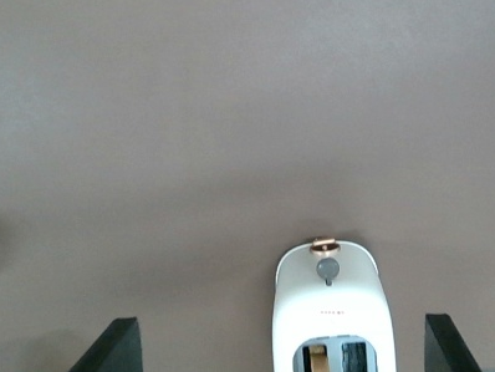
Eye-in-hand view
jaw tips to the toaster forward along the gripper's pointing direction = 13.1 in.
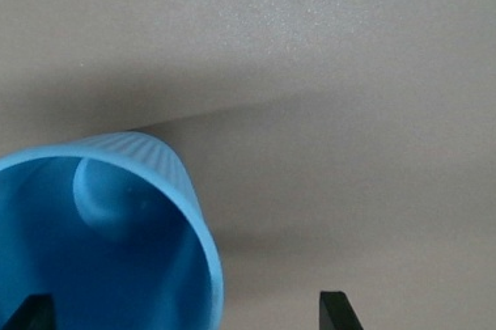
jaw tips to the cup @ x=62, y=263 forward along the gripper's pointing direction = 1.9 in.
